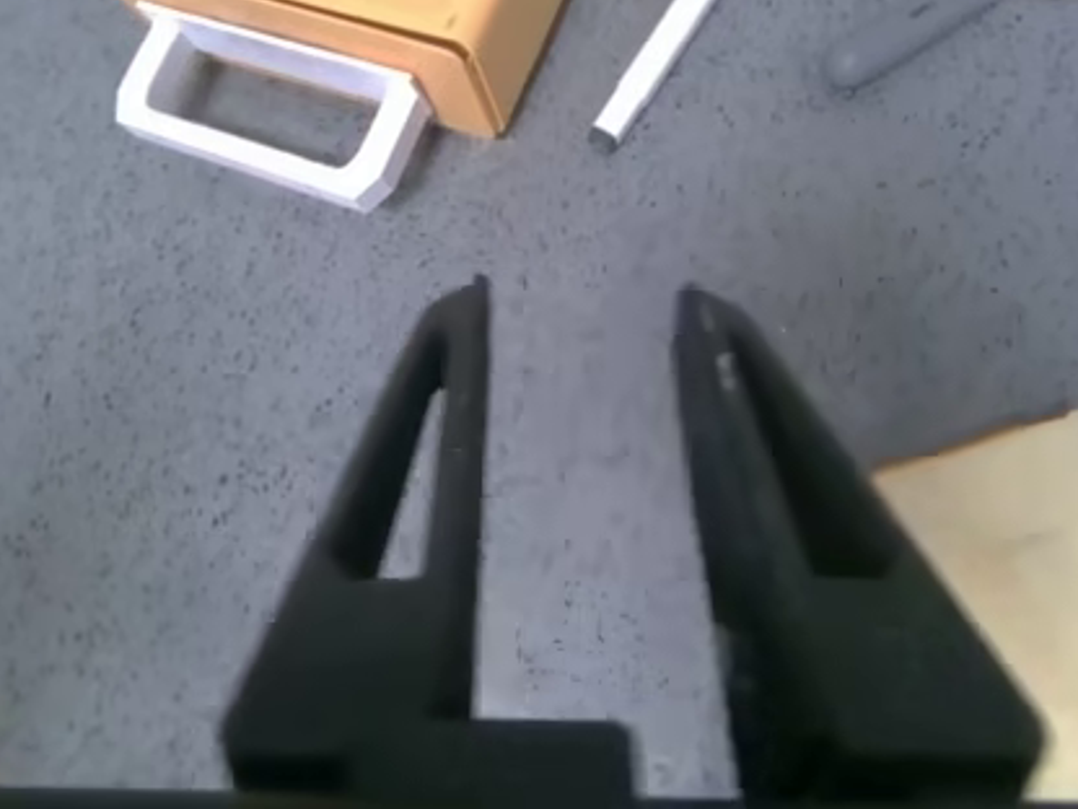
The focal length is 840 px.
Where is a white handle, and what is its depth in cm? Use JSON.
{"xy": [180, 40], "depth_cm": 40.5}
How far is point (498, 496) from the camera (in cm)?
35.4
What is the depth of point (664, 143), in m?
0.38
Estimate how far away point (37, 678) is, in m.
0.37
